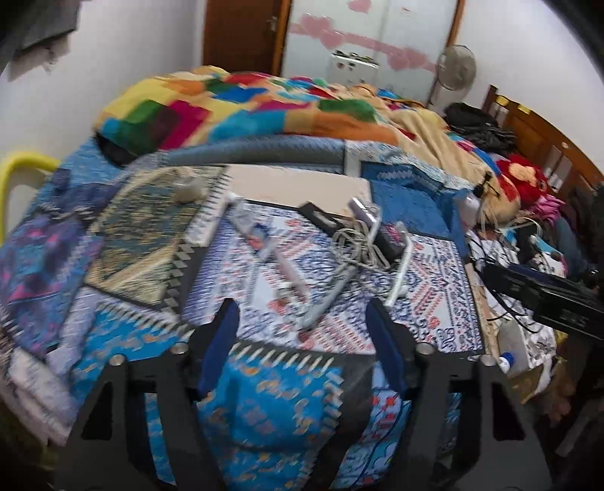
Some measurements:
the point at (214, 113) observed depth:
46.3 cm
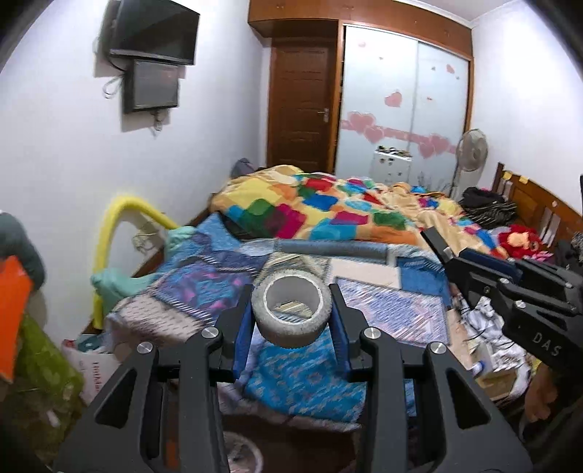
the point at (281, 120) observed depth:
265.4 cm
